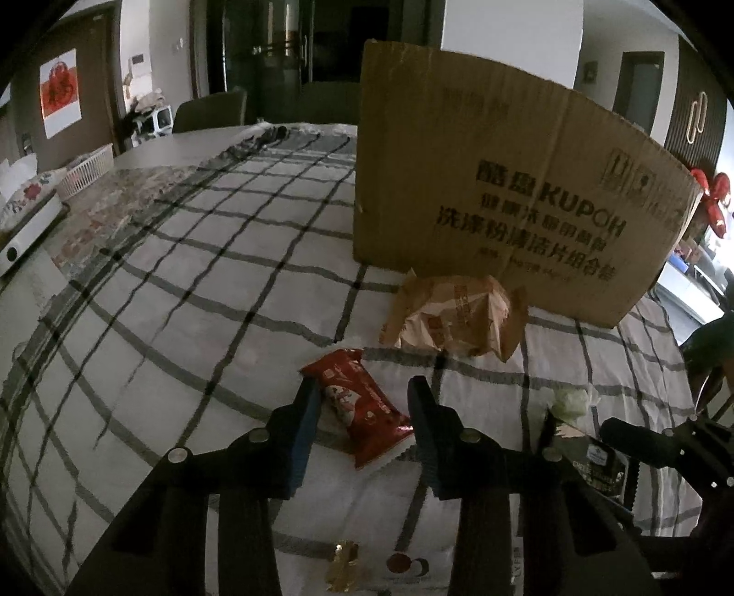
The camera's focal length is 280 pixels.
What's the camera depth reading for the checked tablecloth at pixel <193, 257> (centimeters)? Return JSON.
=> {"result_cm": 20.1}
Point to the red snack packet. Return JSON.
=> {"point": [363, 404]}
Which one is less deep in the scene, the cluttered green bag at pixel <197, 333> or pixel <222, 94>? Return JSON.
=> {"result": null}
Does the photo show a tall cardboard box? Return JSON.
=> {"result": true}
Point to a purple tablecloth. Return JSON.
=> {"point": null}
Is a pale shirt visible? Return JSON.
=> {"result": false}
